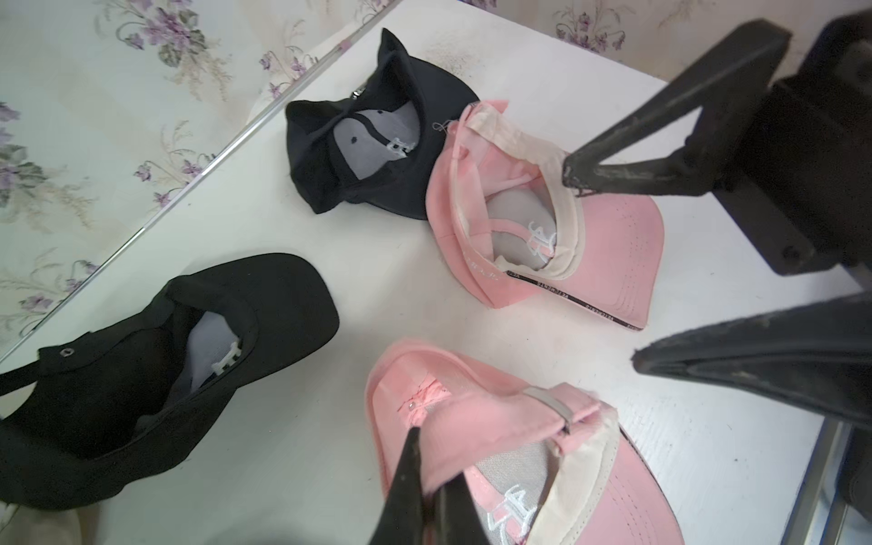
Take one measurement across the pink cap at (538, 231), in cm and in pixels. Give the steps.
Physical span ~ 25.9 cm
Opposite edges: (436, 163), (649, 305)
Span in pixels = sqrt((649 - 436)**2 + (305 - 163)**2) = 256 px
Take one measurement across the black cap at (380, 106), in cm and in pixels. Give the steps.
Physical span ~ 18.6 cm
Opposite edges: (338, 203), (405, 50)
Span in pixels = sqrt((405 - 338)**2 + (203 - 50)**2) = 167 px
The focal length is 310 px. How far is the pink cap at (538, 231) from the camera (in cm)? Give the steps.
Depth = focal length * physical span / span in pixels = 310 * 25.9 / 256 = 31.4 cm
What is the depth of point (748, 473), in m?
0.257
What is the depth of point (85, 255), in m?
0.407
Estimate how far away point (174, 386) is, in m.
0.318
